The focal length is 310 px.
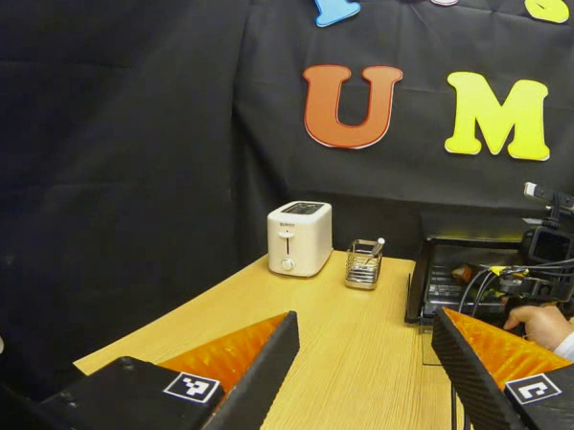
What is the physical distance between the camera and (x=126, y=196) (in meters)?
0.728

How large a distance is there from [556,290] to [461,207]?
56.4 cm

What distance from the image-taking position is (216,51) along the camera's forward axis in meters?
0.822

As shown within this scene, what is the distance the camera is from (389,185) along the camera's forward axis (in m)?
0.844

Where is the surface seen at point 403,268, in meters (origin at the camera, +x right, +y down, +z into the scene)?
(0.287, 0.160, 0.722)

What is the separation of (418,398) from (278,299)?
342mm

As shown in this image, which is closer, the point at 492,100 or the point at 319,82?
the point at 492,100

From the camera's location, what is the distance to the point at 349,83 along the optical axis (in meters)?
0.845

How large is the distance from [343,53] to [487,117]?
0.512m

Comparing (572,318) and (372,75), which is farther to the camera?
(372,75)

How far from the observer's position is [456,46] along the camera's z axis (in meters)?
0.700

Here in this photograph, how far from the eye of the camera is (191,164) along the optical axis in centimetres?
86.2

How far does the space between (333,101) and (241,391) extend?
3.011 feet

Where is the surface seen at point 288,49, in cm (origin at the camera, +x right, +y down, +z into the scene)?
(-2.7, -61.4, 88.2)

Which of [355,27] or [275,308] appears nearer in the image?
[275,308]

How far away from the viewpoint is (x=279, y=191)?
98.3cm

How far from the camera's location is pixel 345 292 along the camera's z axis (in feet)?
1.996

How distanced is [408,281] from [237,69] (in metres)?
0.890

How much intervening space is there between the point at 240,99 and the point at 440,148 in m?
0.657

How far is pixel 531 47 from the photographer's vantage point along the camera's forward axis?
0.595 metres

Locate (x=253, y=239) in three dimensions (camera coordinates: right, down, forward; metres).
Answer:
(-0.119, 0.099, 1.064)
